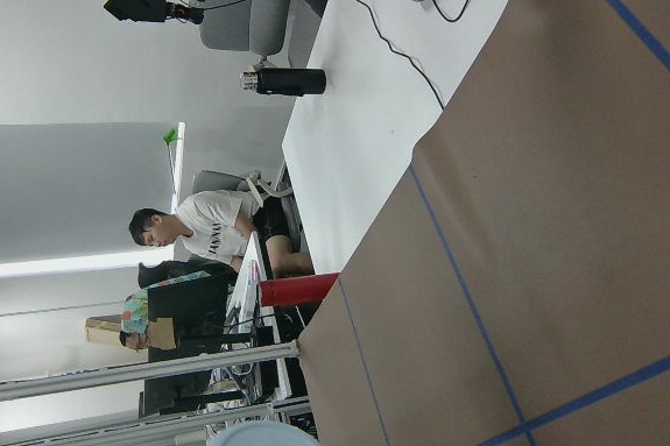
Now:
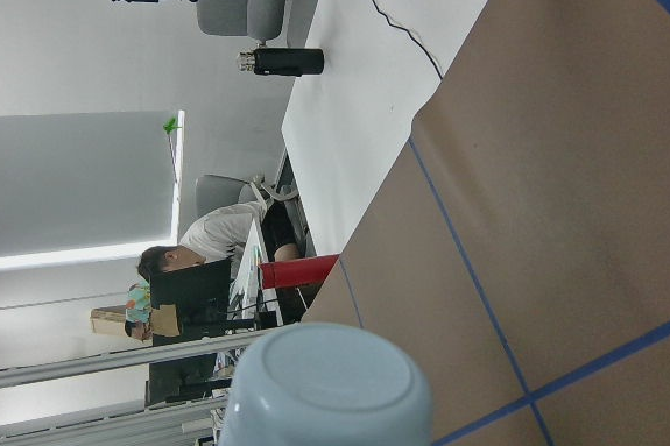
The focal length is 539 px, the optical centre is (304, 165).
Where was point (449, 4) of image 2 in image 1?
[450, 34]
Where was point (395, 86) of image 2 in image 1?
[396, 111]
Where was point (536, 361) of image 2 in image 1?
[532, 392]
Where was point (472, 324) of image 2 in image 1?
[469, 351]
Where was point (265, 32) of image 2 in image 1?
[266, 46]
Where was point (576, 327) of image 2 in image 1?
[571, 361]
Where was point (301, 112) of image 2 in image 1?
[302, 130]
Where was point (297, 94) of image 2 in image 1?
[298, 114]
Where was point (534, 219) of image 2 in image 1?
[531, 253]
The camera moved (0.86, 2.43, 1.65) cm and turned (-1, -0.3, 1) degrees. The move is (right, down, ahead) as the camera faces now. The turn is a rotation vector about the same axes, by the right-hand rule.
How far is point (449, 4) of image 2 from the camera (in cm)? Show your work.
In image 1: (450, 34)
Lens distortion: small
Corrected for the turn = (450, 34) rotated by (1, 0.3, -1) degrees = (451, 21)
Shift in y = 21 - 4 = 17 px
Pixels from centre = 21 - 165 = -144 px
Depth = (focal length * move down - pixels from centre * move ahead) / shift = (539 * 2.43 - (-144) * 1.65) / 17 = (1309.77 - (-237.6)) / 17 = 1547.37 / 17 = 91.0 cm
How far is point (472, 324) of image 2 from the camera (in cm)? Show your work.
In image 1: (469, 351)
Lens distortion: small
Corrected for the turn = (469, 351) rotated by (1, 0.3, -1) degrees = (474, 338)
Shift in y = 338 - 324 = 14 px
Pixels from centre = 338 - 165 = 173 px
Depth = (focal length * move down - pixels from centre * move ahead) / shift = (539 * 2.43 - 173 * 1.65) / 14 = (1309.77 - 285.45) / 14 = 1024.32 / 14 = 73.2 cm
